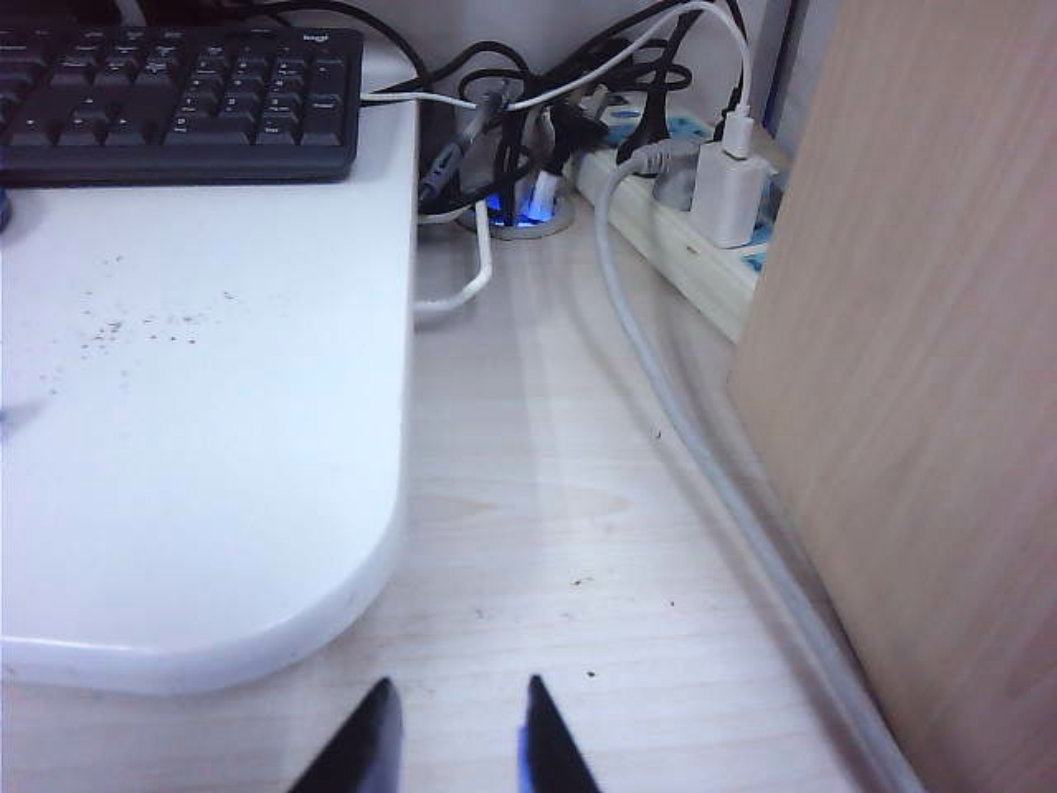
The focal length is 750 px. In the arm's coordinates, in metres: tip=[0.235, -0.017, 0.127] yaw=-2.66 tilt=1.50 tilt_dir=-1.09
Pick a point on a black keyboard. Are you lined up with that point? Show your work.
Black keyboard: at (104, 106)
Spot straight below the gripper: below the picture
Error right in the picture ≈ -0.193 m
Error up in the picture ≈ 0.295 m
Picture right, in the arm's axes = (cos(yaw), sin(yaw)) = (cos(-2.66), sin(-2.66)) = (-0.886, -0.463)
Picture up, in the arm's axes = (-sin(yaw), cos(yaw)) = (0.463, -0.886)
Move = error right × picture right + error up × picture up = -0.193 × (-0.886, -0.463) + 0.295 × (0.463, -0.886) = (0.308, -0.172) m
Target = tip + move = (0.235, -0.017) + (0.308, -0.172) = (0.543, -0.189) m
Length of the move = √(0.308² + (-0.172)²) = 0.353 m
Lined up (within 0.02 m)? 0.353 ≥ 0.02, so no
